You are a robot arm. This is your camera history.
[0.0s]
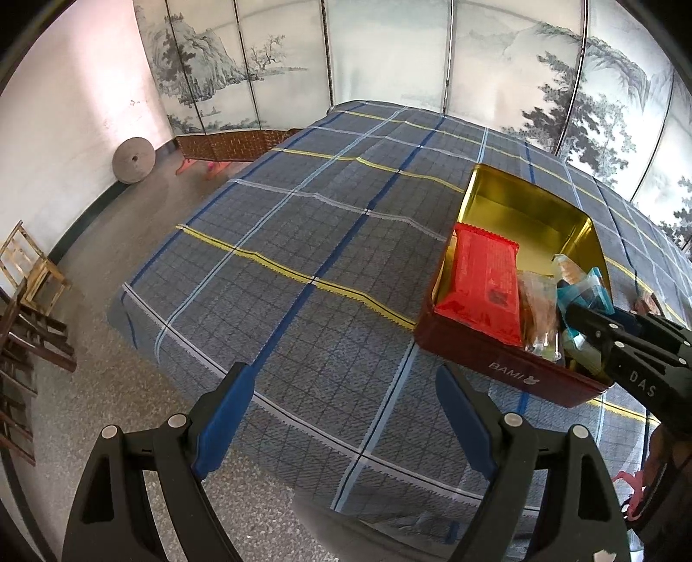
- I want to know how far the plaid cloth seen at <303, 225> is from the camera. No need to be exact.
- 28 cm.
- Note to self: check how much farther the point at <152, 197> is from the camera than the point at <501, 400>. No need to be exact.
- 143 cm.
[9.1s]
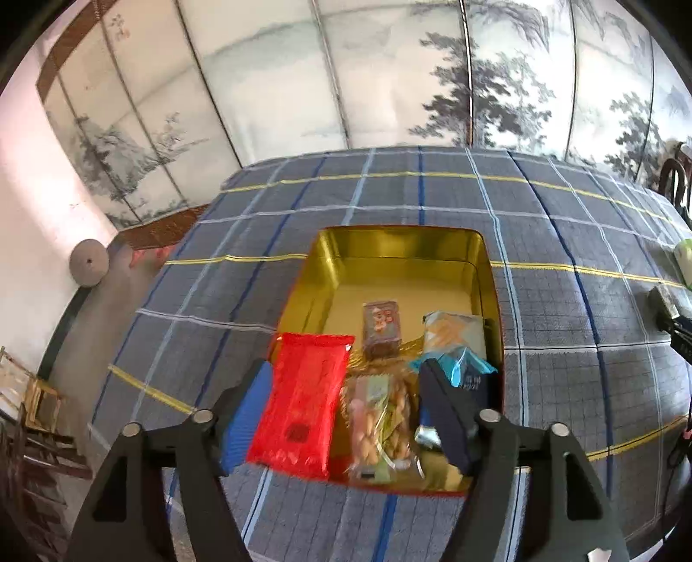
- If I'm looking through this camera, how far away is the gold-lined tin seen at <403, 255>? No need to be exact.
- 29 cm.
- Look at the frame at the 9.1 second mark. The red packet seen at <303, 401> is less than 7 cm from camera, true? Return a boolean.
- False
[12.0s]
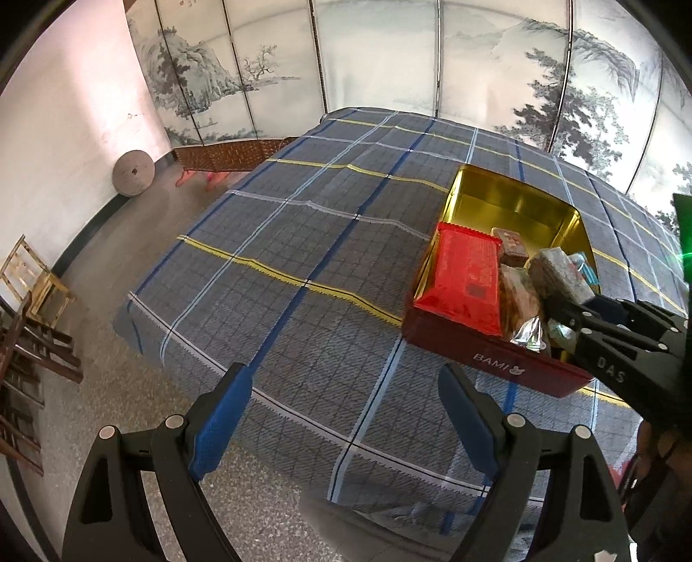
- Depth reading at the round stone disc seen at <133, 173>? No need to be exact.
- 175 cm.
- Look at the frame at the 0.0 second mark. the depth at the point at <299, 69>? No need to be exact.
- 88 cm.
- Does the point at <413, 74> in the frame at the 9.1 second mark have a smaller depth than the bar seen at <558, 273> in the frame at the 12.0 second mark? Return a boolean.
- False
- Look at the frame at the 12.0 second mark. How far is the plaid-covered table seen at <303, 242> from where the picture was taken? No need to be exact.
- 29 cm.
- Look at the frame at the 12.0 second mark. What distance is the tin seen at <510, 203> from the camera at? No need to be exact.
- 29 cm.
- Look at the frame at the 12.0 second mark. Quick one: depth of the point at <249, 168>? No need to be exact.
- 153 cm.
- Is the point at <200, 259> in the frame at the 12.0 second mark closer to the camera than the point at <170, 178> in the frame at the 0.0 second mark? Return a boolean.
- True
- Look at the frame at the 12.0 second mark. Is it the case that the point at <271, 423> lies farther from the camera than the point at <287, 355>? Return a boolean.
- False
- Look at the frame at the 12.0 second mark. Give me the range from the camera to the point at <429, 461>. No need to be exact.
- 15 cm.
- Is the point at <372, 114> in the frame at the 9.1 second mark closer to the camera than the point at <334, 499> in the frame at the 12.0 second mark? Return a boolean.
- False
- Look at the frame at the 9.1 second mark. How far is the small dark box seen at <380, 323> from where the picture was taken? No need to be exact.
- 22 cm.
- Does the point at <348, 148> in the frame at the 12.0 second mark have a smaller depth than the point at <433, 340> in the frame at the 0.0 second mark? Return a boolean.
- False
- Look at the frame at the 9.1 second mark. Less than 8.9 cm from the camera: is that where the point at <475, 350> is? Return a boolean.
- False
